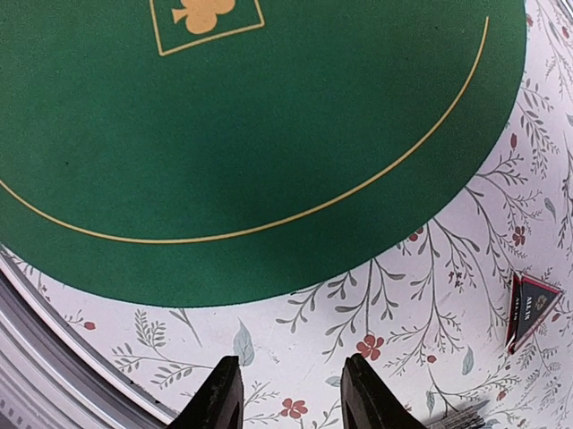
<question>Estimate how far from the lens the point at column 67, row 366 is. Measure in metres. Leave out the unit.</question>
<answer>0.159</answer>
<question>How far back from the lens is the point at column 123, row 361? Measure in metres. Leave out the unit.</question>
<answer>0.154</answer>
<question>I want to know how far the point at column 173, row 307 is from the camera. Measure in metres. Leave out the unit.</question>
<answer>0.149</answer>
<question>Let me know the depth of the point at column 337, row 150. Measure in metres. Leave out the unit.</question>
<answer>0.145</answer>
